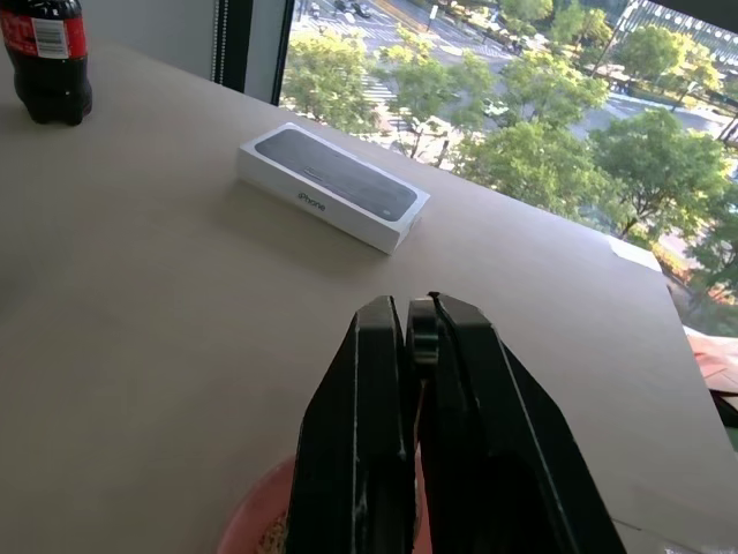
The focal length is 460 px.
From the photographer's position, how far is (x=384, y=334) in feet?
0.251

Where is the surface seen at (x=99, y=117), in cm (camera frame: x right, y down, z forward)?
(-26.0, -15.8, 43.9)

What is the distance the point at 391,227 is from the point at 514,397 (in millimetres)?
341

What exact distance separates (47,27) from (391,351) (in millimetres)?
442

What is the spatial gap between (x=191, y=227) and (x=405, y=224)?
0.599 feet

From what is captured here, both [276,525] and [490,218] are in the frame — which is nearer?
[276,525]

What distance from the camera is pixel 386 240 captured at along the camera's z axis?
0.405 meters

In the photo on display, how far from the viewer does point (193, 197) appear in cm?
39.1

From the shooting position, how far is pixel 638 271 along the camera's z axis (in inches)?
20.90

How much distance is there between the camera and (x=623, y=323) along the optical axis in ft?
1.455

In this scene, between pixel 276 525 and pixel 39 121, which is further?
pixel 39 121

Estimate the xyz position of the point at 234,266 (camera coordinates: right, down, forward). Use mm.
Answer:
(-99, -9, 347)

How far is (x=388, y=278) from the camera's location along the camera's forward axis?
0.387 meters

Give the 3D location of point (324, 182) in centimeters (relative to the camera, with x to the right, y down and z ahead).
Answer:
(-3.6, -8.5, 41.0)

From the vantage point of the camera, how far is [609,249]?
548 mm

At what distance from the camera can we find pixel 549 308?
42.4 cm

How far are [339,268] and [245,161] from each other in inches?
5.57

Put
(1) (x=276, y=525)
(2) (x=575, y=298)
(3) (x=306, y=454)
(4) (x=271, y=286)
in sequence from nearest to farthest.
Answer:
(3) (x=306, y=454) < (1) (x=276, y=525) < (4) (x=271, y=286) < (2) (x=575, y=298)

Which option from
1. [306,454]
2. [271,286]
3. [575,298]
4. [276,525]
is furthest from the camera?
[575,298]

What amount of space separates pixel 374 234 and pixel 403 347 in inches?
13.09

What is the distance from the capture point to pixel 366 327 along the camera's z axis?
7.9cm

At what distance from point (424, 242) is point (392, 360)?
0.375 metres

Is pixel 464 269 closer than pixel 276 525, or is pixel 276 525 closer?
pixel 276 525
